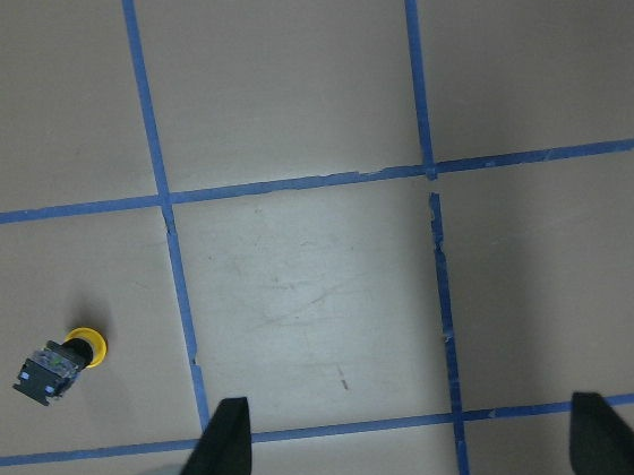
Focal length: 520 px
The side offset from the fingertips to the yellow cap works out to 26.4 centimetres left.
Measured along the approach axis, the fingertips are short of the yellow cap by 31.6 centimetres.
